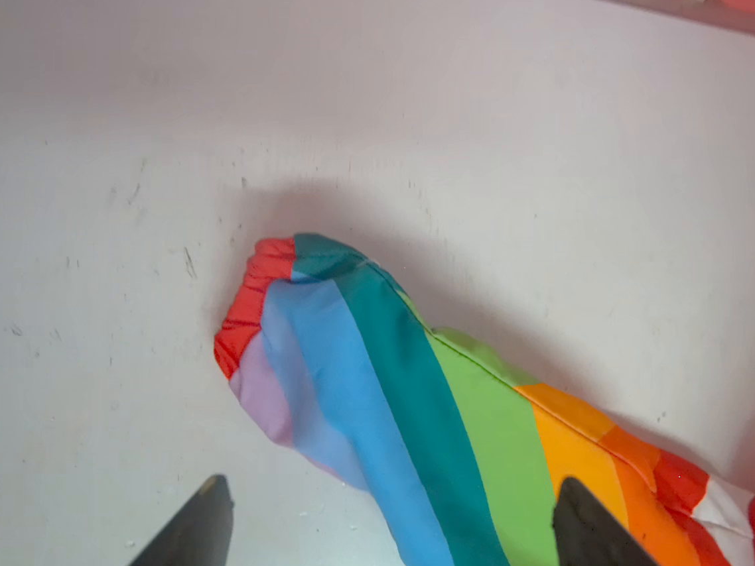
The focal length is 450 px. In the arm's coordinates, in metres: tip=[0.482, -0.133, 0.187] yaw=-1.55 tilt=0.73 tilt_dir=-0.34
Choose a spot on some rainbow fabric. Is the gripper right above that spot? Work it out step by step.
Rainbow fabric: pixel (395, 401)
Spot straight below the gripper: (304, 417)
Offset right in the image ≈ 0.040 m
Offset up in the image ≈ 0.007 m
Image right, in the arm's axes = (cos(yaw), sin(yaw)) = (cos(-1.55), sin(-1.55)) = (0.021, -1.000)
Image up, in the arm's axes = (-sin(yaw), cos(yaw)) = (1.000, 0.021)
Move = offset right × image right + offset up × image up = 0.040 × (0.021, -1.000) + 0.007 × (1.000, 0.021) = (0.008, -0.040) m
New position = tip + move = (0.482, -0.133) + (0.008, -0.040) = (0.490, -0.173) m
Length of the move = √(0.008² + (-0.040)²) = 0.041 m
Lined up (within 0.02 m)? 0.041 ≥ 0.02, so no
